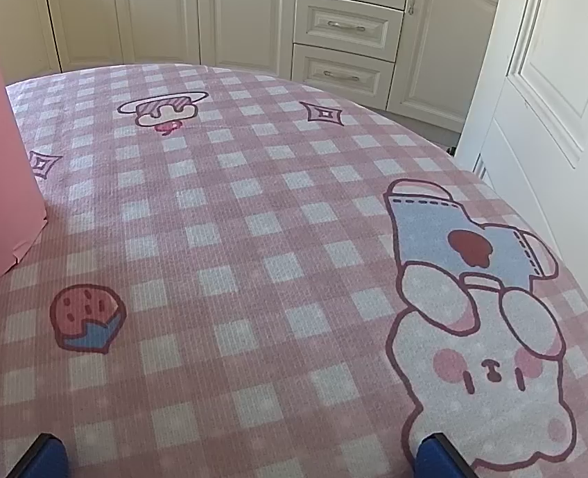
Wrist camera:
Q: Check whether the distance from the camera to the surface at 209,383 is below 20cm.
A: yes
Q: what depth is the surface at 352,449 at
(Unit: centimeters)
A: 10.5cm
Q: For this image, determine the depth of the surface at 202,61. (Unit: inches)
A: 68.2in
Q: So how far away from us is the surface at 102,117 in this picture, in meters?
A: 0.229m
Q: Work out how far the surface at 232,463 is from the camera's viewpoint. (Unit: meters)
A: 0.100m
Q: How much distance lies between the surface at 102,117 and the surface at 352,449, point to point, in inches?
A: 8.7in
